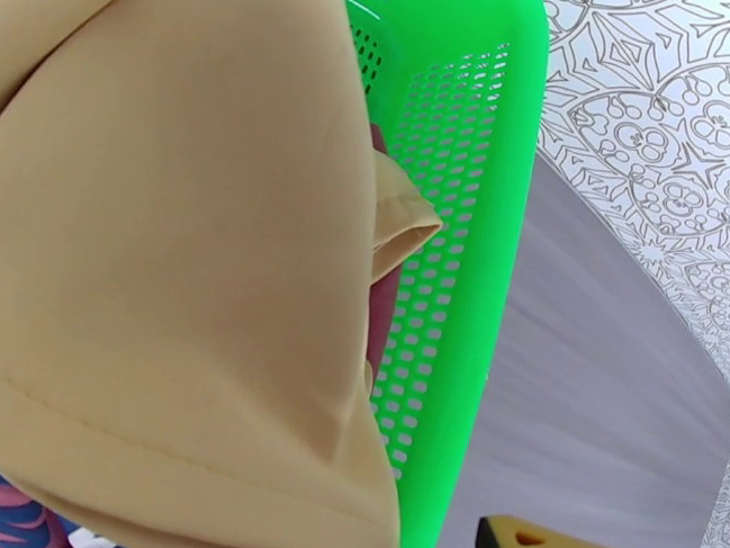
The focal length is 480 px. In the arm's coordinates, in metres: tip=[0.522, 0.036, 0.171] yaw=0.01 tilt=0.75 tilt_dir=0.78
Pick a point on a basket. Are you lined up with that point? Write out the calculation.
Basket: at (485, 206)
Going straight down, the gripper lands at: (213, 415)
Offset right in the picture ≈ 0.090 m
Offset up in the picture ≈ 0.096 m
Picture right, in the arm's axes = (cos(yaw), sin(yaw)) = (cos(0.01), sin(0.01)) = (1.000, 0.010)
Picture up, in the arm's axes = (-sin(yaw), cos(yaw)) = (-0.010, 1.000)
Move = offset right * picture right + offset up * picture up = 0.090 * (1.000, 0.010) + 0.096 * (-0.010, 1.000) = (0.089, 0.097) m
New position = tip + move = (0.522, 0.036) + (0.089, 0.097) = (0.611, 0.133) m
Distance to move = sqrt(0.089^2 + 0.097^2) = 0.132 m
Lined up (within 0.02 m)? 0.132 >= 0.02, so no
